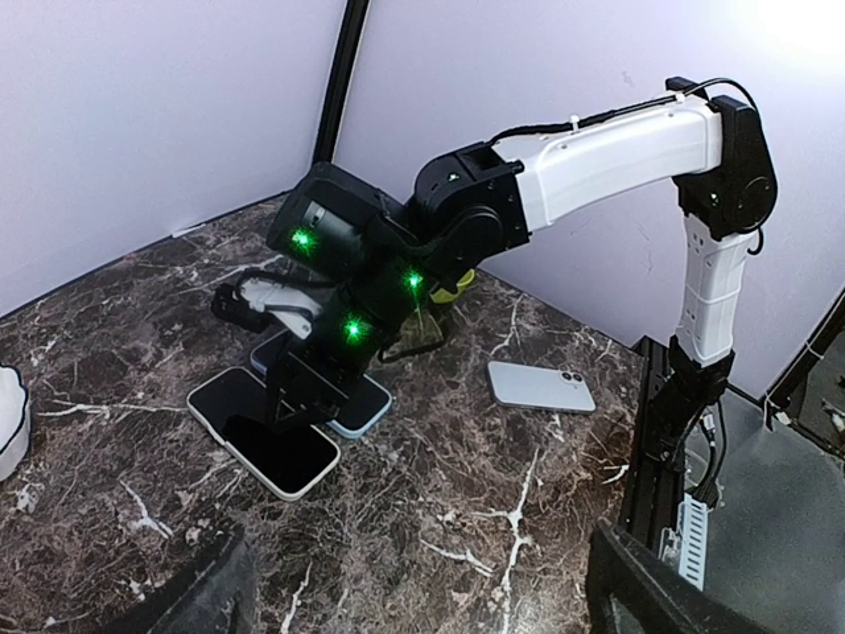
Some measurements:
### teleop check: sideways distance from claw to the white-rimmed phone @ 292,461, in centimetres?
Left 11.0 cm.

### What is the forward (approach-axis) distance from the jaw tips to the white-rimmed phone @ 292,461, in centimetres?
23.2 cm.

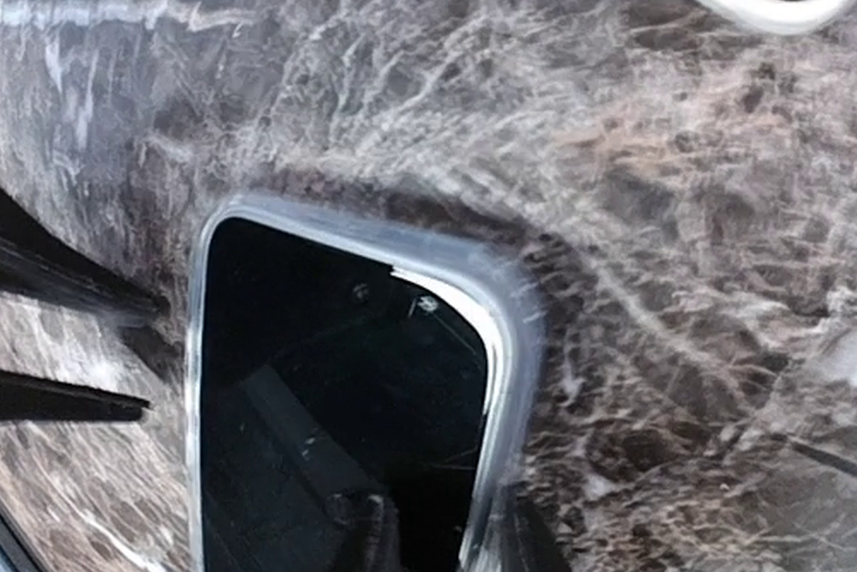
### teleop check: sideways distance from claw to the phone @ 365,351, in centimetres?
Left 1.5 cm.

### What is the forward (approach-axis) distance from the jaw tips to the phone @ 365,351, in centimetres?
2.3 cm.

